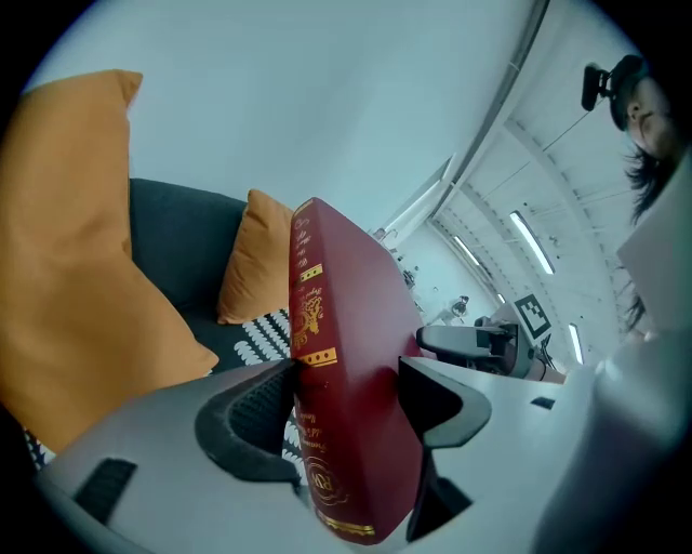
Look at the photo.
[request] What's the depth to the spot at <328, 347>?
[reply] 96 mm
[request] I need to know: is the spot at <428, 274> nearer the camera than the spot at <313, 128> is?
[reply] No
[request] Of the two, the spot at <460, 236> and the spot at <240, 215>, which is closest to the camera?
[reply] The spot at <240, 215>
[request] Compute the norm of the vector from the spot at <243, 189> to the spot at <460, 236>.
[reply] 5379 mm
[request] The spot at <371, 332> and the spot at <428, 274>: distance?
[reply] 5534 mm
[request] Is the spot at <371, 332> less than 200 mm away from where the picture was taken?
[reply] Yes
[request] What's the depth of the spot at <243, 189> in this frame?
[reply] 373 mm
